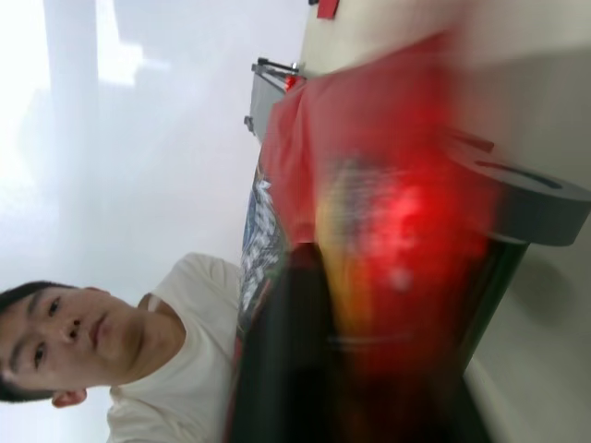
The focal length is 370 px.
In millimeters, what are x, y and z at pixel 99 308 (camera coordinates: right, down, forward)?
(-291, 126, 537)

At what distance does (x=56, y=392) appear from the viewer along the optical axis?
0.519 m

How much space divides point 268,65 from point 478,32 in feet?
1.603

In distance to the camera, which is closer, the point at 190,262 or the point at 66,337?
the point at 66,337

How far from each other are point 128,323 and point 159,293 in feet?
0.416

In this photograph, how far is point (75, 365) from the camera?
1.636 feet

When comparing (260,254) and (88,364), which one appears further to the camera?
(88,364)

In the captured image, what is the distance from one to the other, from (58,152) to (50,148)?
0.062ft

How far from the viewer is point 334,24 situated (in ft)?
1.584

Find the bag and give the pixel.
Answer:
(388, 185)

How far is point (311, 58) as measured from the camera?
0.577 meters

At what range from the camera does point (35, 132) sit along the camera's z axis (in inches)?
31.40

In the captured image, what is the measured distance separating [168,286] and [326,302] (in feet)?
2.253

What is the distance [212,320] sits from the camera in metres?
0.667

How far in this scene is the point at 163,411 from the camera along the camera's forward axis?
588 mm

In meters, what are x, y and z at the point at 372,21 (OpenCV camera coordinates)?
(0.077, -0.204, 0.363)

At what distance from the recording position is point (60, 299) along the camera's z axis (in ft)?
1.705
